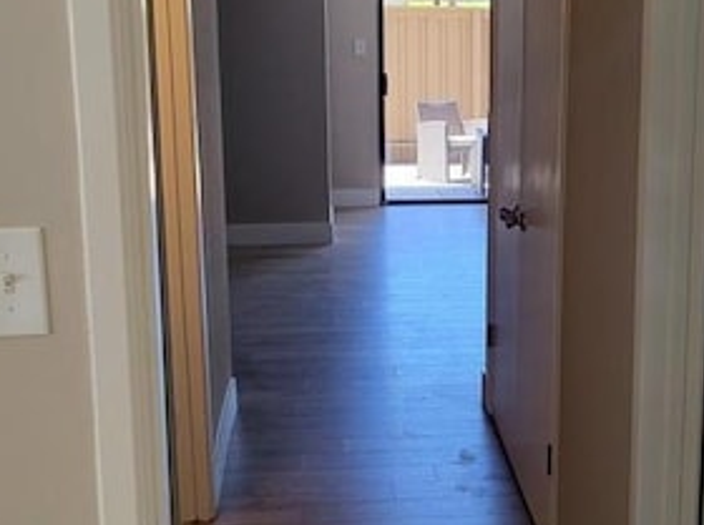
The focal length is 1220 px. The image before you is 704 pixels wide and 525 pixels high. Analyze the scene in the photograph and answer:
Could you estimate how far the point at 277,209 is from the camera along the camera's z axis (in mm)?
8509

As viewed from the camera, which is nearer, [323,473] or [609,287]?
[609,287]

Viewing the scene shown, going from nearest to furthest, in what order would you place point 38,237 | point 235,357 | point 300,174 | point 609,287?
1. point 38,237
2. point 609,287
3. point 235,357
4. point 300,174

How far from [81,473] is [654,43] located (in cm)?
143

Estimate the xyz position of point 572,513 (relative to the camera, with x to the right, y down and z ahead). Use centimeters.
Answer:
(59, 67, 319)

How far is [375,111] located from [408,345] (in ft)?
14.1

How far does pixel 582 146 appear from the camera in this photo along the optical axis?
9.85ft

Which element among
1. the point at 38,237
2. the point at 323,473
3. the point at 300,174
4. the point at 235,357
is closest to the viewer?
the point at 38,237

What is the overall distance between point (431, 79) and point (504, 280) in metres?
10.0

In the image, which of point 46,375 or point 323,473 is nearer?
point 46,375

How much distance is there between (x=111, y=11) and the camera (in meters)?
1.30

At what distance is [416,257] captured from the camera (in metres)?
8.03

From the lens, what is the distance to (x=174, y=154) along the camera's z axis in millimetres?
3554

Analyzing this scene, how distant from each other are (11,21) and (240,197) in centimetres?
717

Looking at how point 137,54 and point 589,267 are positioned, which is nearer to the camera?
point 137,54

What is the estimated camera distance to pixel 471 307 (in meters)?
6.65

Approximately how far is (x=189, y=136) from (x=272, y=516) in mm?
1216

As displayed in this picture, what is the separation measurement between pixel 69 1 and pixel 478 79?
12981 millimetres

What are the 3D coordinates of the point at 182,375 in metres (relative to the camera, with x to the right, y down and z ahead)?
(-0.50, 0.34, 3.64)

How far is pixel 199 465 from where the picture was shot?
3.79 metres

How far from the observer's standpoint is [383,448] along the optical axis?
4460 mm

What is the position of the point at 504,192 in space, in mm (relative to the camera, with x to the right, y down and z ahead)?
(532, -245, 4229)

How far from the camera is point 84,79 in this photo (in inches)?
51.4
